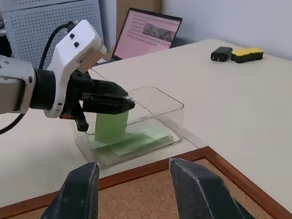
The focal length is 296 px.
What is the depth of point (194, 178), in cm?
7.9
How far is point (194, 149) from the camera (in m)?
0.404
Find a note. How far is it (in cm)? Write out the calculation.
Position in the image: (111, 125)
Endpoints: (95, 127), (126, 127)
Size in the image = 126 − 95 = 31 px
Physical size ≈ 4.4 cm
Distance from the camera = focal length × physical size ÷ size in the image = 296 × 4.4 ÷ 31 = 42.0 cm
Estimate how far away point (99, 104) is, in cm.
36.6
